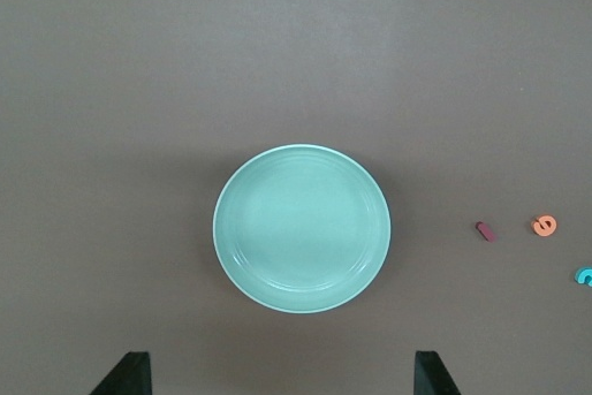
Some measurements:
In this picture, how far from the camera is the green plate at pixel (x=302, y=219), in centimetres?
51.8
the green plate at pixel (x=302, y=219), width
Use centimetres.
19.6
